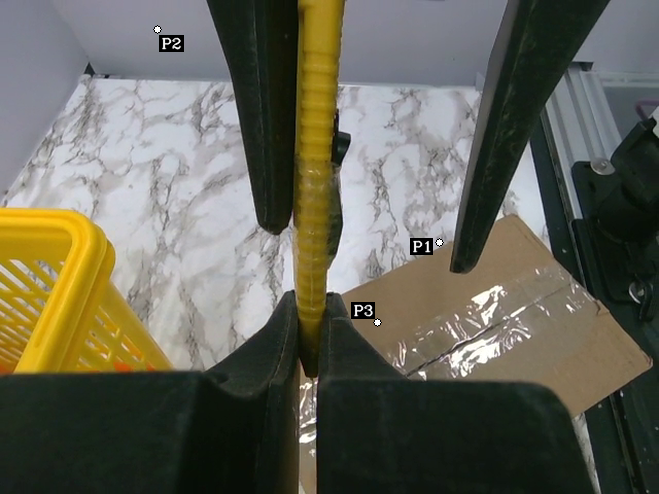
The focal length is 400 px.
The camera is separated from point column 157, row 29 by 63.3 cm.
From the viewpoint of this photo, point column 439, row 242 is 47.9 cm away.
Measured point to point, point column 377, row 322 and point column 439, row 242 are 19.4 cm apart.
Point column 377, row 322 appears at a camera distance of 32.2 cm.
